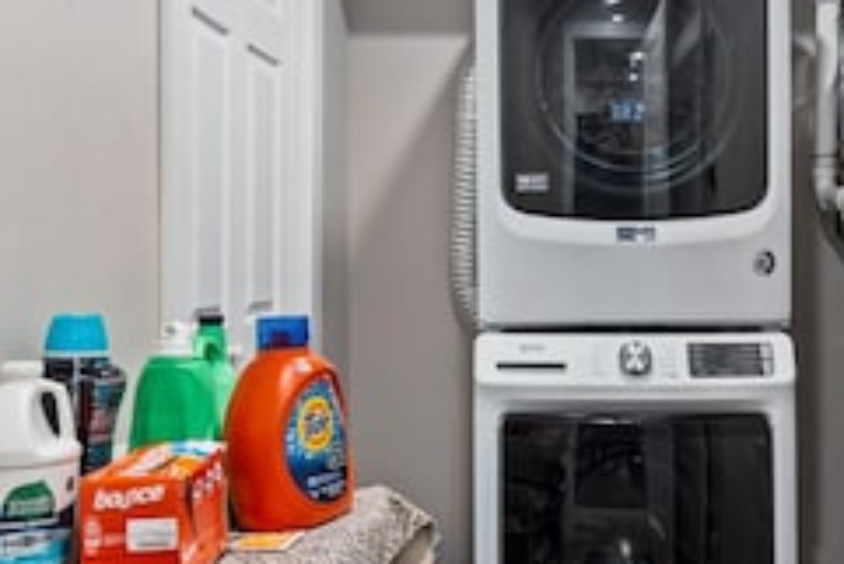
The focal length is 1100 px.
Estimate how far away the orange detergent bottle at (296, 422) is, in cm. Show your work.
Edges: (276, 312), (296, 531)
True size ≈ 28.3 cm
Apparent size = √((296 − 276)² + (531 − 312)²) = 220 px
Distance from the camera = focal length × true size / apparent size = 1100 × 28.3 / 220 = 141.5 cm
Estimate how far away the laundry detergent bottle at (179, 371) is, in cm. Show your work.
Edges: (200, 310), (176, 442)
True size ≈ 17.2 cm
Apparent size = √((200 − 176)² + (442 − 310)²) = 134 px
Distance from the camera = focal length × true size / apparent size = 1100 × 17.2 / 134 = 141.2 cm
